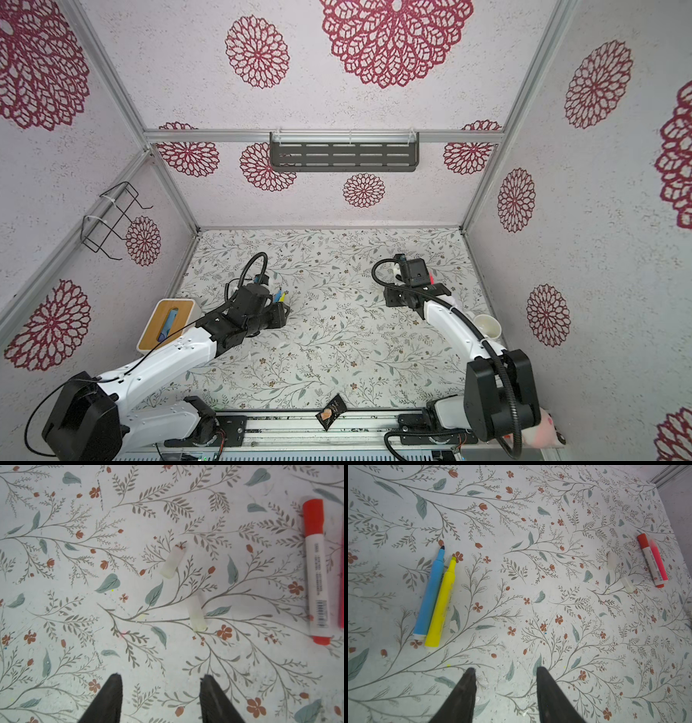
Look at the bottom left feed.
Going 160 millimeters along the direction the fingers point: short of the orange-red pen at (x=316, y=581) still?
no

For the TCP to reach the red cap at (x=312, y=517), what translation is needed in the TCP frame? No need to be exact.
170 millimeters to the right; 58 millimeters up; 144 millimeters forward

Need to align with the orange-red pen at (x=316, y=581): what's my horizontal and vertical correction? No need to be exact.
169 millimeters to the right; 0 millimeters up

